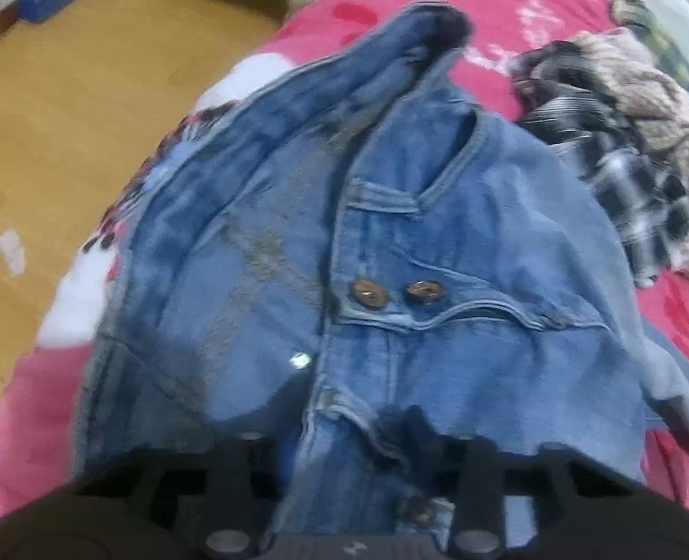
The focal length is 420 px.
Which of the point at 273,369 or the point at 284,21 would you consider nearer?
the point at 273,369

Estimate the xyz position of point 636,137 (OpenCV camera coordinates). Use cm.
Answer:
(32.0, -16.6, 36.9)

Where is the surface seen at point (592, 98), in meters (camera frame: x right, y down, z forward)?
(0.229, -0.176, 0.321)

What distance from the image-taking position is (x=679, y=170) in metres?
0.388

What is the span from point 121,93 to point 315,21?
690mm

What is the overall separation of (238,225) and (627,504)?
0.575ft

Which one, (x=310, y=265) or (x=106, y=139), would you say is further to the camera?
(x=106, y=139)

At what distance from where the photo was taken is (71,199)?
686mm

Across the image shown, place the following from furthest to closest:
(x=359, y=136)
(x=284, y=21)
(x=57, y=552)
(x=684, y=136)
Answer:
(x=284, y=21) → (x=684, y=136) → (x=359, y=136) → (x=57, y=552)

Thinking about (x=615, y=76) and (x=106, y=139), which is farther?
(x=106, y=139)

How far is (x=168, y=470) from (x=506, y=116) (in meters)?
0.384

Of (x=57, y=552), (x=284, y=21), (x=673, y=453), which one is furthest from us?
(x=284, y=21)

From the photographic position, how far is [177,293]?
0.174 meters

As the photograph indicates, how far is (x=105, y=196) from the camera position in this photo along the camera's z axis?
2.346 feet

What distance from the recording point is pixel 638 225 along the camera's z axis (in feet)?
1.050

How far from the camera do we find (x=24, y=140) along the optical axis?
0.674m

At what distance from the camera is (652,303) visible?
1.251 ft

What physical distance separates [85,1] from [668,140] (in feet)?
4.417

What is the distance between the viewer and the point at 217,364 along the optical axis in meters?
0.169

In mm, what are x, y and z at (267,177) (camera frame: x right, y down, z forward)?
(-36, -49, 194)

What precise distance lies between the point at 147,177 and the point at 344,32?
0.203 metres

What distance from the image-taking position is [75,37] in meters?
0.783

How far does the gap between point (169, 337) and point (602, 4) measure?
3.781 ft
